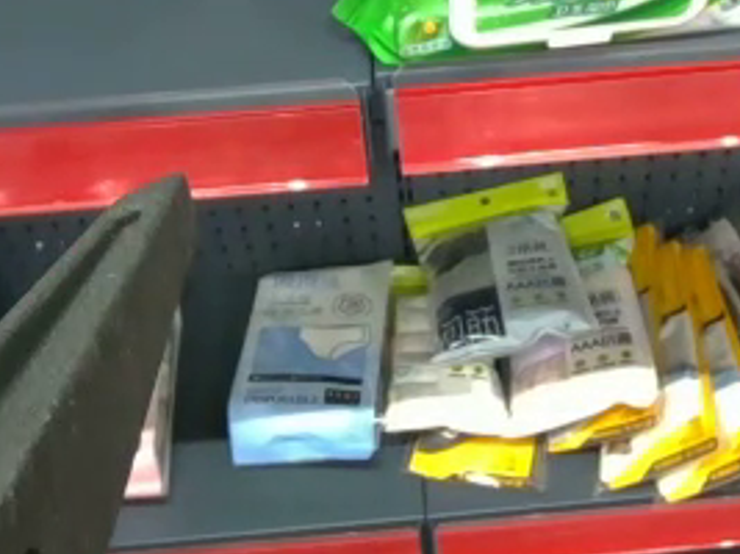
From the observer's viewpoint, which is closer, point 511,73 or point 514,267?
point 511,73

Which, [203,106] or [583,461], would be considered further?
[583,461]

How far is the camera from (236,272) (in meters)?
0.89

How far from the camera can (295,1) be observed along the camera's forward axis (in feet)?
1.54

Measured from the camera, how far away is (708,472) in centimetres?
65.4

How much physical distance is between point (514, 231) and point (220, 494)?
0.32m

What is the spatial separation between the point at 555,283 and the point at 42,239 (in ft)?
1.51

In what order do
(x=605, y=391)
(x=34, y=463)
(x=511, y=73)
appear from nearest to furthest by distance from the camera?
(x=34, y=463)
(x=511, y=73)
(x=605, y=391)

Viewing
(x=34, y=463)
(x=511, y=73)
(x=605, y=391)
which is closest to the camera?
(x=34, y=463)

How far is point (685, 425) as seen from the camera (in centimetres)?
66.3

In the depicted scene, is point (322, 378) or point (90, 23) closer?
point (90, 23)

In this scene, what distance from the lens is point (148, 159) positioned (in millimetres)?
423

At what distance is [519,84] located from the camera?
39.5 centimetres

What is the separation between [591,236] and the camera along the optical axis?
793 millimetres

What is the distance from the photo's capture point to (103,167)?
1.399 ft

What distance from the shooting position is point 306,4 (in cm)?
46.5

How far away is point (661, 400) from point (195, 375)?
1.312 ft

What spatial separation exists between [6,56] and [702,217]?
609 millimetres

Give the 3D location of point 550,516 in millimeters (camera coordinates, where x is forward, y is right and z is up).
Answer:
(690, 137, -183)

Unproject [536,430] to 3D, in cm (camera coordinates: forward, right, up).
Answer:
(70.3, 12.9, -12.0)

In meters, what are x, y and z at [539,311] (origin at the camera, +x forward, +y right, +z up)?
(0.705, 0.132, -0.028)

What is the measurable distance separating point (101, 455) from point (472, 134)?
1.055 feet

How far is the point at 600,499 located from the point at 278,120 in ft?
1.39
